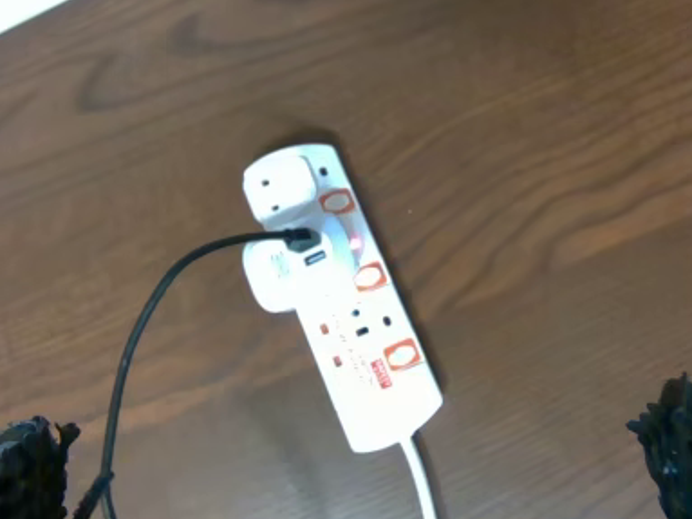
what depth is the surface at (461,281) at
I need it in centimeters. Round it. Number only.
40
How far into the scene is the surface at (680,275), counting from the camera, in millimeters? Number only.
382
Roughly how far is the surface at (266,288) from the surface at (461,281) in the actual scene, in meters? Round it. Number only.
0.13
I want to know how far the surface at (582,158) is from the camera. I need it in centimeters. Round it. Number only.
40
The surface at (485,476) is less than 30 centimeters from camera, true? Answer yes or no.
No
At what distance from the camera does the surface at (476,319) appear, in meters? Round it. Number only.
0.40
